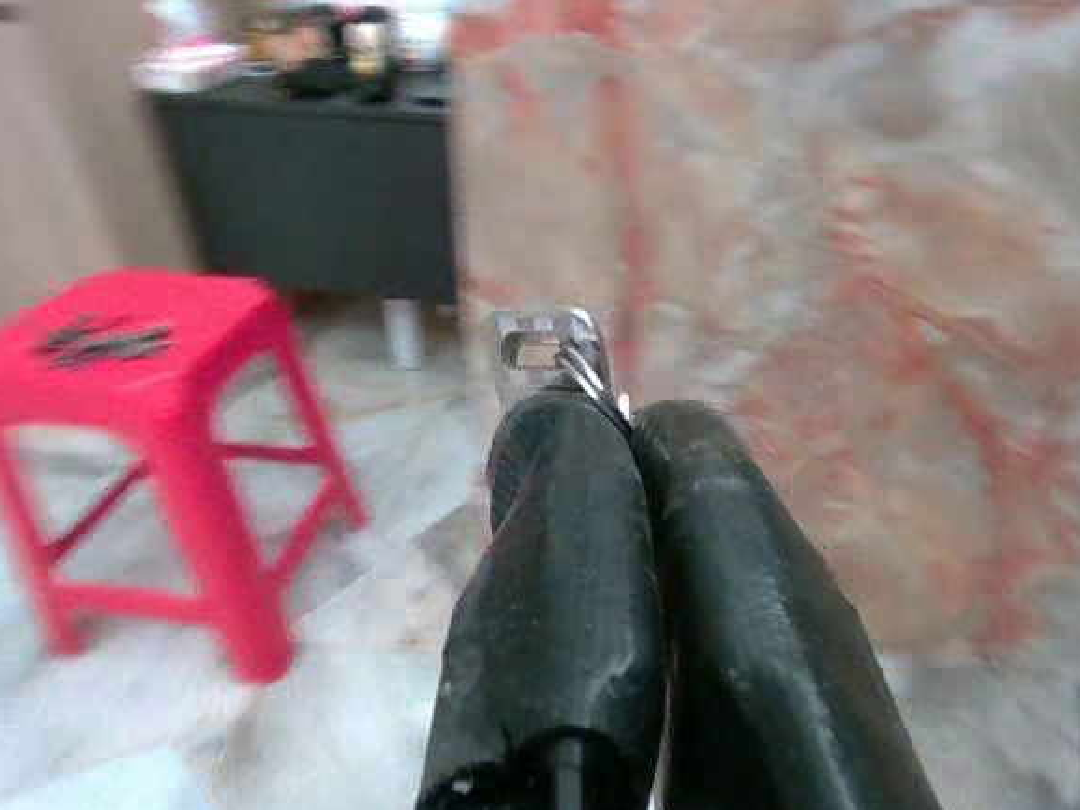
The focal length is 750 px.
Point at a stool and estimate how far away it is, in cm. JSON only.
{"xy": [157, 401], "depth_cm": 78.0}
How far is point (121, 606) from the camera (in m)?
0.916
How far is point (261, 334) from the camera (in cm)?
90.7
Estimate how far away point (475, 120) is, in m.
0.563
